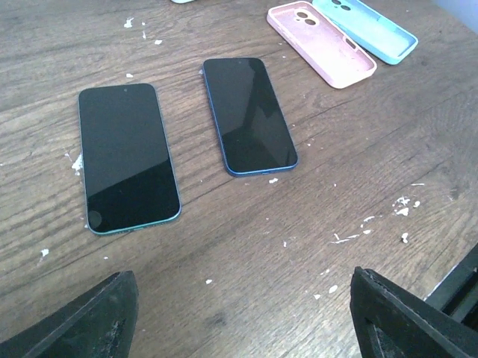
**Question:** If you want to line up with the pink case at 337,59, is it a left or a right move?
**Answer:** right

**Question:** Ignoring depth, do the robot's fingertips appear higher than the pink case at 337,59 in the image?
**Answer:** no

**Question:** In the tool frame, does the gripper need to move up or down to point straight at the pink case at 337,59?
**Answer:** up

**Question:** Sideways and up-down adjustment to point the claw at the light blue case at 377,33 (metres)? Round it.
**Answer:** right: 0.19 metres, up: 0.09 metres

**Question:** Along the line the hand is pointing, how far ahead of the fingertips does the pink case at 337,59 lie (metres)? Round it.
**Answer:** 0.33 metres

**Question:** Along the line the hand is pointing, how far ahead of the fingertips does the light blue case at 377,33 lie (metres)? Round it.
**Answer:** 0.39 metres

